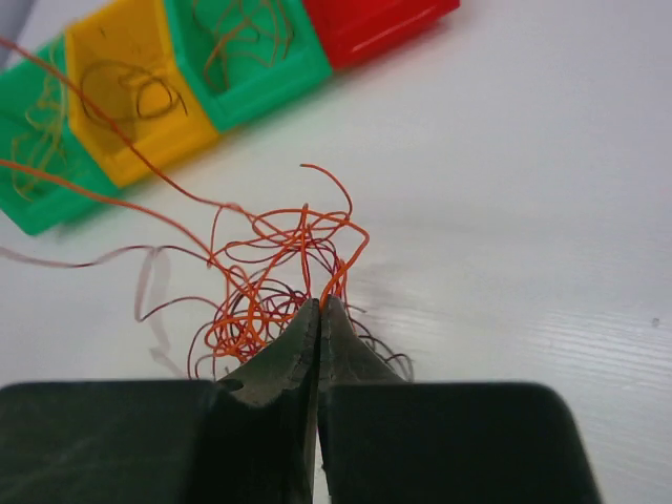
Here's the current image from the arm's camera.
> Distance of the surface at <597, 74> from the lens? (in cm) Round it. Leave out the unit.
31
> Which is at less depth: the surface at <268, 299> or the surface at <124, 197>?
surface at <268, 299>
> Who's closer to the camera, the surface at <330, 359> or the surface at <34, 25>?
surface at <330, 359>
